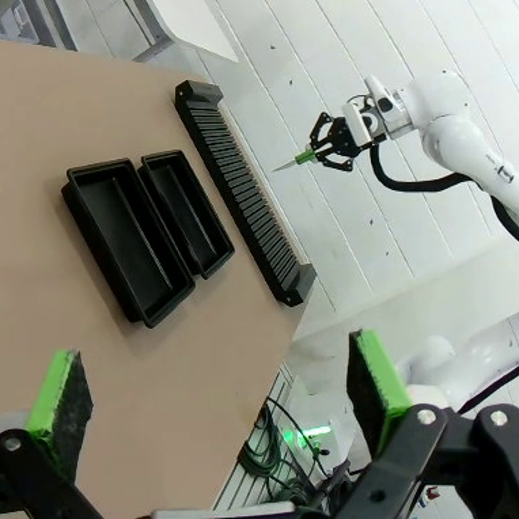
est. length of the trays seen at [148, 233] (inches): 7.5
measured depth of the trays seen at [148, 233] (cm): 62.0
